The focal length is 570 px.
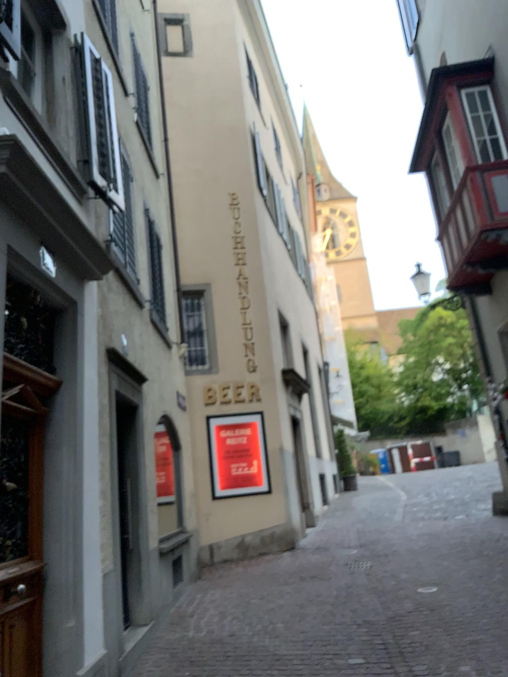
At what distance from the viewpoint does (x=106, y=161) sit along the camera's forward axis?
175 inches

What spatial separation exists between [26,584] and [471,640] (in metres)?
3.27

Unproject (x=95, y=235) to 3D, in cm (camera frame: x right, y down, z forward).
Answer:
(-114, -72, 405)

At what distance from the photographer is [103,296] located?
4.38 meters

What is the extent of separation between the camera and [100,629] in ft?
12.0

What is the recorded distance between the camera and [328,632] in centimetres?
475

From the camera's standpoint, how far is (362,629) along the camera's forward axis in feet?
15.5

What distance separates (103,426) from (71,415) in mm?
543

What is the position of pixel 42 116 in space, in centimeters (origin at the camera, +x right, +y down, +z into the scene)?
(-151, -156, 403)

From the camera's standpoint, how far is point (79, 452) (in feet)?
11.7

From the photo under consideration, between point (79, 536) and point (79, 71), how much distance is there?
3.42 meters

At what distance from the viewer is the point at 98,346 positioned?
3979mm

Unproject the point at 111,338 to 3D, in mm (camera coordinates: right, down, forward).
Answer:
(-1165, 15, 4613)

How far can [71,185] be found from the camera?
3.80m

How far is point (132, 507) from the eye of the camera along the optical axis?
15.8ft
